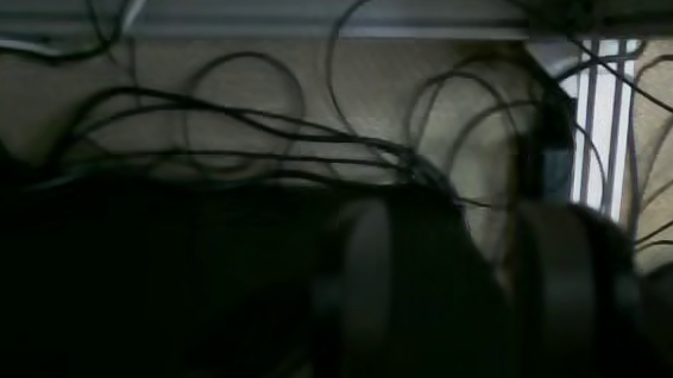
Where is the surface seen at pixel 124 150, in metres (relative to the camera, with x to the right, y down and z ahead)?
(-0.122, -0.020, 0.423)

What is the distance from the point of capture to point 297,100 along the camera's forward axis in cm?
41.6

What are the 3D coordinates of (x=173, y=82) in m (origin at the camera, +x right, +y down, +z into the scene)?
(-0.092, -0.060, 0.418)

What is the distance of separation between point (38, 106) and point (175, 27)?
9.2 cm

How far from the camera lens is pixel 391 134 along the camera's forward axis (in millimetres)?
417

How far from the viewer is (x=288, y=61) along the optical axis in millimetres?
411

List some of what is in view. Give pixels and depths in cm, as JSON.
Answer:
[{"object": "aluminium rail", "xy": [167, 4], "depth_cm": 40.3}]

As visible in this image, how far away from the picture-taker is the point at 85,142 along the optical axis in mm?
424

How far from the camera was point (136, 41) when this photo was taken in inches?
16.17

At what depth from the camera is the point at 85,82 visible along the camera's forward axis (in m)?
0.42

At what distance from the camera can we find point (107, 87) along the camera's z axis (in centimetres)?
41.7

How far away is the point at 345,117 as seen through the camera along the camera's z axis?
416 mm
